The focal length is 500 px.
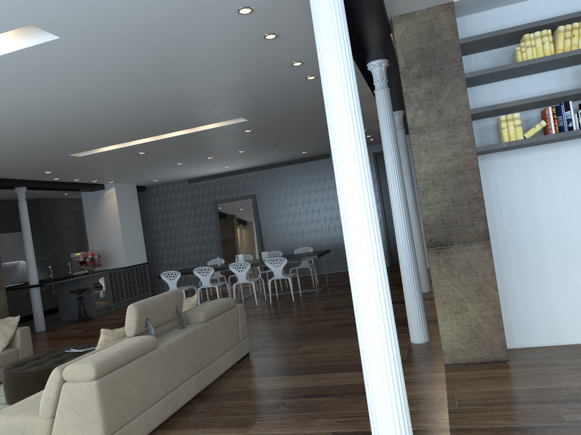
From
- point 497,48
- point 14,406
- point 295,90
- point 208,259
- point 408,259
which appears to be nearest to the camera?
point 14,406

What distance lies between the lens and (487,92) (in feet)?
14.6

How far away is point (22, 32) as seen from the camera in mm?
3794

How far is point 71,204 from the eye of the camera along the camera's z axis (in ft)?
46.1

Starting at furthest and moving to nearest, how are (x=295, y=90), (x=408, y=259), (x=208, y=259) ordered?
(x=208, y=259) → (x=295, y=90) → (x=408, y=259)

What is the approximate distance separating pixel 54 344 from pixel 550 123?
7.80m

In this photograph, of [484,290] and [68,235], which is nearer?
[484,290]

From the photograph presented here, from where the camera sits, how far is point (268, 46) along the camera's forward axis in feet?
14.9

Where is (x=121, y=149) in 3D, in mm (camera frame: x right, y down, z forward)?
(-2761, -1115, 8203)

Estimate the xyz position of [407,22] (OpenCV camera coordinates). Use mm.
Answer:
(986, -1641, 4236)

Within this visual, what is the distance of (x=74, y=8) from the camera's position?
10.8 ft

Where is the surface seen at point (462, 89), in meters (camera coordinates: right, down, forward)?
(1.41, -1.05, 4.13)

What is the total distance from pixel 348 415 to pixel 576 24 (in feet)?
11.3

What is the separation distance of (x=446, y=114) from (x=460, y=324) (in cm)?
175

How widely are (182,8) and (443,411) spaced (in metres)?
3.29

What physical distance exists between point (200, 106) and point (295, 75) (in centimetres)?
138

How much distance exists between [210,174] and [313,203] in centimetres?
291

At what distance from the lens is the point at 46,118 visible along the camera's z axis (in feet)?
18.9

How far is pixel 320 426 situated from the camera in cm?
339

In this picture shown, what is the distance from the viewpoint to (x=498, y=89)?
4.43 metres

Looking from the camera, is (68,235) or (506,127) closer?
(506,127)

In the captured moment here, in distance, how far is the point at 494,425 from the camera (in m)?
3.03

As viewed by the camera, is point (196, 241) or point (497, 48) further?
point (196, 241)
